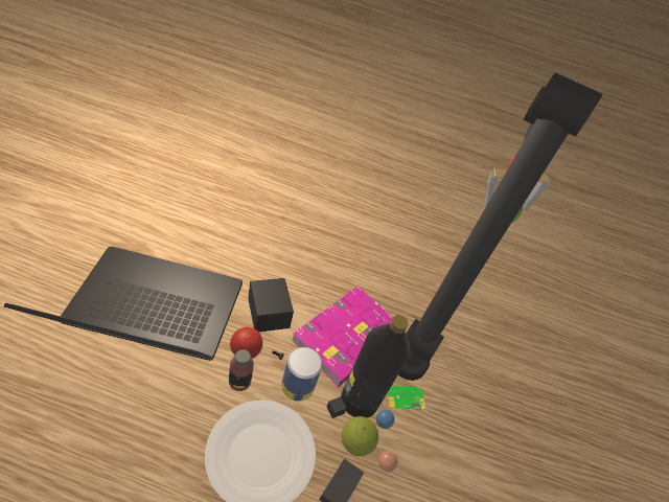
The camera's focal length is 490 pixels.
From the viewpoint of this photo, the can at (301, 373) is 39 inches away.
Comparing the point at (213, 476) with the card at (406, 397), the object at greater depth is the card at (406, 397).
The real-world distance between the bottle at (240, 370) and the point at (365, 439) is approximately 11 inches.
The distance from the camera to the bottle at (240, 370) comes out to 39 inches.
